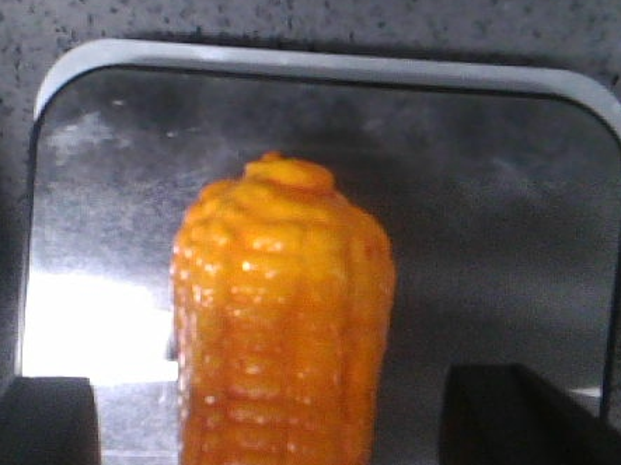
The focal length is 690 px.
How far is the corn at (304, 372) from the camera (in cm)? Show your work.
Physical span: about 3.8 cm
Edge pixels: (180, 369), (379, 374)
Span in the image = sqrt((379 - 180)^2 + (374 - 369)^2) = 199 px
Distance from the camera = focal length * physical span / span in the image = 690 * 3.8 / 199 = 13.2 cm
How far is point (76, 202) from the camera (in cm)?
16.5
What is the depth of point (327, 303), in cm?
12.4
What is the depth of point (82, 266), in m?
0.165
